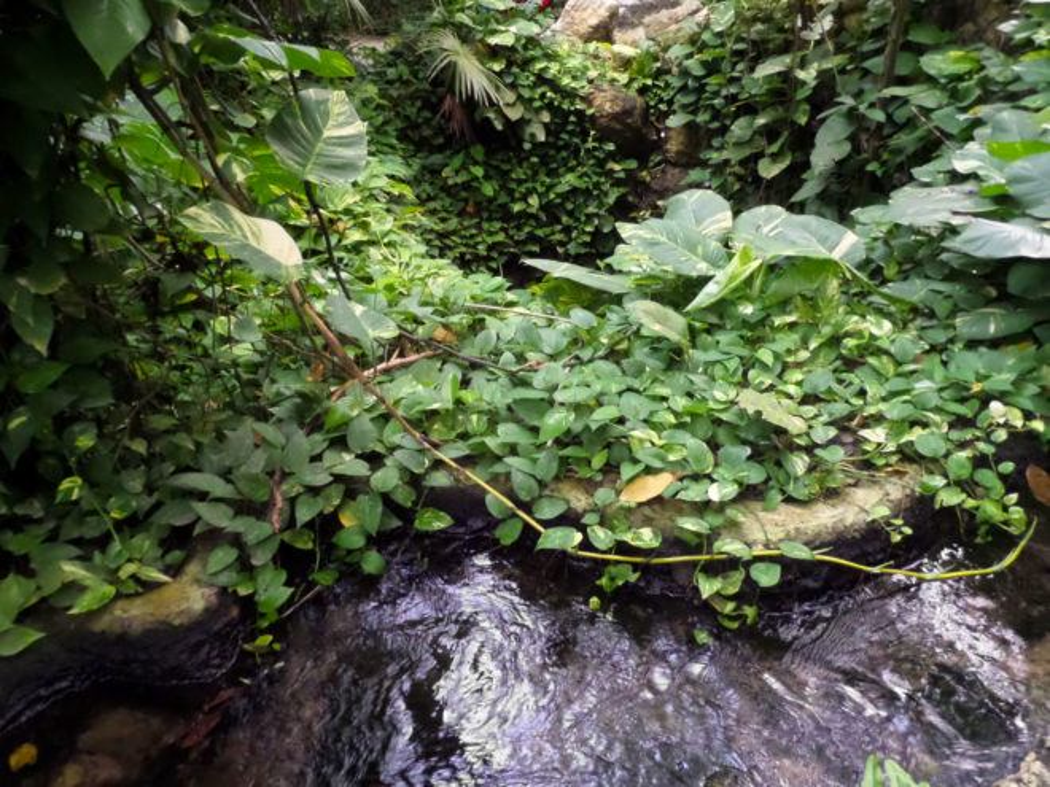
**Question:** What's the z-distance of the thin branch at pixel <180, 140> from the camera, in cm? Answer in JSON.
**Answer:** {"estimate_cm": 128}

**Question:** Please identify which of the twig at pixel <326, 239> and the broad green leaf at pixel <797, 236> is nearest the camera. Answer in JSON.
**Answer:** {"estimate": "twig"}

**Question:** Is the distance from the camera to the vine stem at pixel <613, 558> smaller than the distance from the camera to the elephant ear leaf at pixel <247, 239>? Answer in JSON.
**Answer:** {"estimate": false}

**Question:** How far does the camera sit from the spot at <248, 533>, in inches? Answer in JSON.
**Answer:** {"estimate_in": 58}

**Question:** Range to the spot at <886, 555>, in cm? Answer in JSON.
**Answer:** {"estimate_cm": 164}

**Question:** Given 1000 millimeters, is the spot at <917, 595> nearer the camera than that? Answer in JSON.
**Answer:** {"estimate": false}

